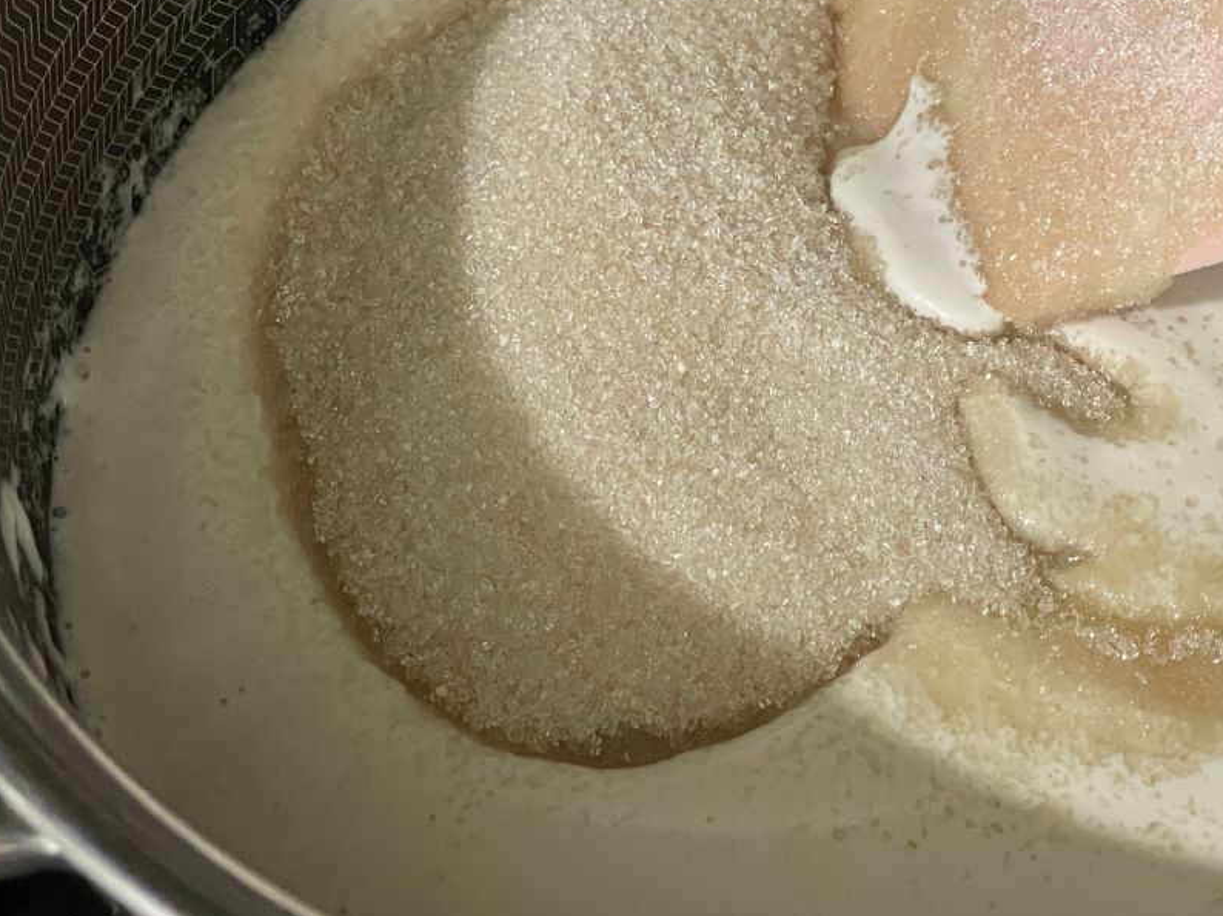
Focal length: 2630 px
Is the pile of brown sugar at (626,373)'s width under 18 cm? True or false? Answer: true
